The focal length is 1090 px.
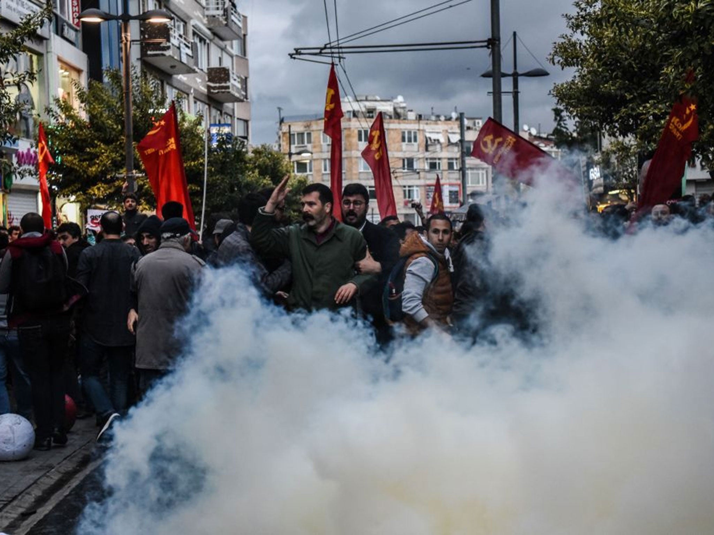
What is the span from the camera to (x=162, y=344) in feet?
25.1

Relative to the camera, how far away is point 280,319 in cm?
532

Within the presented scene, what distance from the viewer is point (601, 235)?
5.31 metres

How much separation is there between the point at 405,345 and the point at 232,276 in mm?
1133

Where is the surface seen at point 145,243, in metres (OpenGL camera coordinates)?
(-1.77, 0.20, -9.09)

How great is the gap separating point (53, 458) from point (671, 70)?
8693 millimetres

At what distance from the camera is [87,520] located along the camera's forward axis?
6.07 metres

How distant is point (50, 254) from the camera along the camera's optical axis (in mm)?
8789

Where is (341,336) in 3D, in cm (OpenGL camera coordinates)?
(-7, -33, -518)

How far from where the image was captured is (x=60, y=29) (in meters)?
29.7

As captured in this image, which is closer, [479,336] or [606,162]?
[479,336]

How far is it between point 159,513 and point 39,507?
2.41 m

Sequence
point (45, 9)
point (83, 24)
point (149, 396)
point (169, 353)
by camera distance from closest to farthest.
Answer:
point (149, 396) < point (169, 353) < point (45, 9) < point (83, 24)

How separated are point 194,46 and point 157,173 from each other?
101ft

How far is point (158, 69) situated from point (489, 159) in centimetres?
3110

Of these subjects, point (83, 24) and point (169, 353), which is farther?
point (83, 24)

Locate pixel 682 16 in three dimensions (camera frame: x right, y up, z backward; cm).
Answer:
(342, 264, -1141)

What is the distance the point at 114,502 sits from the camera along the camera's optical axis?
545cm

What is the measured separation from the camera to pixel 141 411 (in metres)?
5.38

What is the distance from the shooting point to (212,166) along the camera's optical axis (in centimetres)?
2972

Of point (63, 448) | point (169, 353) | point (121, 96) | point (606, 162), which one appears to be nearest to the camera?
point (169, 353)

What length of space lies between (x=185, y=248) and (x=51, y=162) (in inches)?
538

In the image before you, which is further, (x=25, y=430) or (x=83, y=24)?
(x=83, y=24)
